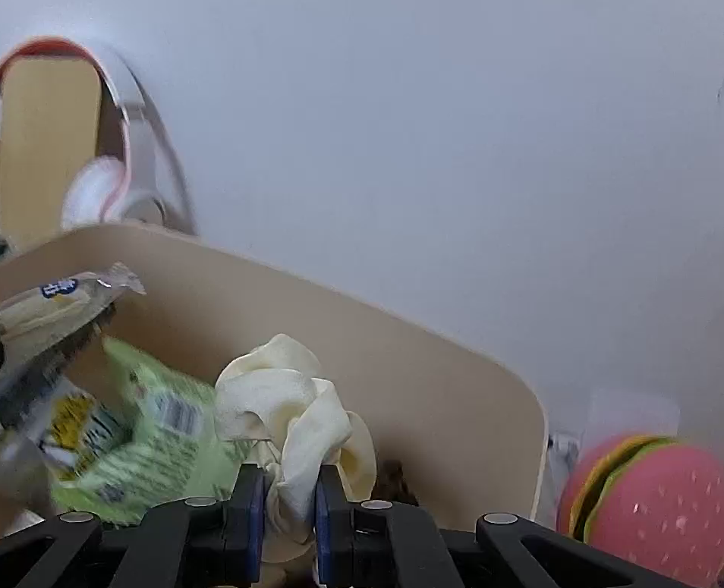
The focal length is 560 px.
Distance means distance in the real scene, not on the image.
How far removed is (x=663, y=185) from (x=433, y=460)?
0.212 m

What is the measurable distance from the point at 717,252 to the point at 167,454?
13.04 inches

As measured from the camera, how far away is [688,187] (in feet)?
0.965

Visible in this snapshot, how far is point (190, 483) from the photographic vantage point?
23.5 cm

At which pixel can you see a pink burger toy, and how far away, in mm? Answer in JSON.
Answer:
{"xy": [657, 514], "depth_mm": 227}

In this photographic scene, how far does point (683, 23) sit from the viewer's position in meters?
0.254

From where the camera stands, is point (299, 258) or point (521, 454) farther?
point (299, 258)

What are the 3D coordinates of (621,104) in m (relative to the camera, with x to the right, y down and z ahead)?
(0.152, -0.111, 0.291)

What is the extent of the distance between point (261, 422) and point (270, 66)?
0.978 feet

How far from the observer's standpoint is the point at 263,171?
40.2 cm

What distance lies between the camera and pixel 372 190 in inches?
14.89

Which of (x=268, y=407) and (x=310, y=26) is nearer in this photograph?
(x=268, y=407)

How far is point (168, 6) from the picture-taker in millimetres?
365

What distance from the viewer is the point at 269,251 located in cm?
43.2

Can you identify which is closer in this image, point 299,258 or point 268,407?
point 268,407

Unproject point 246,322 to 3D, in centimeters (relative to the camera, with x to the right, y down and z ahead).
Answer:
(-6.8, 1.6, 32.7)

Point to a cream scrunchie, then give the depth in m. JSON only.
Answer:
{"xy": [294, 416], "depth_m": 0.133}

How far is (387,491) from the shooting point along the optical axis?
287 mm

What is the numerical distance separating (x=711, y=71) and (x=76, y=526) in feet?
1.140
